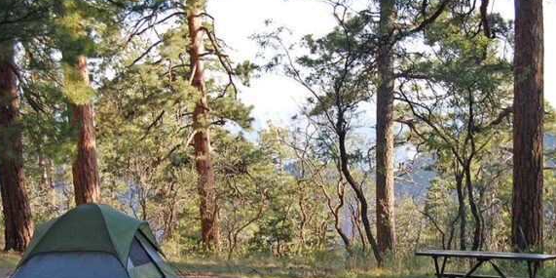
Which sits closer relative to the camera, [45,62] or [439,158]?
[45,62]

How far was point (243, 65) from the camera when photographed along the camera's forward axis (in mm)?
20420

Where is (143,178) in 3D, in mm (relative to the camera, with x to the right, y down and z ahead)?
(-4158, 1237, 20872)

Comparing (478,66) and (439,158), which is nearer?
(478,66)

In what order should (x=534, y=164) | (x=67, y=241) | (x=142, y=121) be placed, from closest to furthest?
(x=67, y=241) < (x=534, y=164) < (x=142, y=121)

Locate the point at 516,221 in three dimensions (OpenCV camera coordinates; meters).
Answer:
(4.16, 1.44, 11.66)

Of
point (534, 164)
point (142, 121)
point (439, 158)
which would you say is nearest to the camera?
point (534, 164)

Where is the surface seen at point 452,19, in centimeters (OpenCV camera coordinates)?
(331, -228, 1274)

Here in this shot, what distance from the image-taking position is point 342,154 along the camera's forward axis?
41.5 ft

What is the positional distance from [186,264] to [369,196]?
15.7 metres

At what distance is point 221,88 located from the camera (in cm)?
2339

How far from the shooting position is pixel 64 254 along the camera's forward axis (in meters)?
9.30

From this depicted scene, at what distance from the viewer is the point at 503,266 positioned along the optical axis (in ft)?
36.4

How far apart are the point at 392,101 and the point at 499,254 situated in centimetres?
766

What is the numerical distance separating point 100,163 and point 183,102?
9.04 meters

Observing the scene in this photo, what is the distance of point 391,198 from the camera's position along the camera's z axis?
15.8 meters

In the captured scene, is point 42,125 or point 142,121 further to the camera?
point 142,121

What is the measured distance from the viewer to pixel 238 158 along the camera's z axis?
74.0 feet

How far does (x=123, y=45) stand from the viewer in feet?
59.4

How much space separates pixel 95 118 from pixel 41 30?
11362 mm

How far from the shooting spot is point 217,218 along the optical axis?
2074cm

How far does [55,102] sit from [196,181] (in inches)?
345

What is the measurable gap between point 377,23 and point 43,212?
17600mm
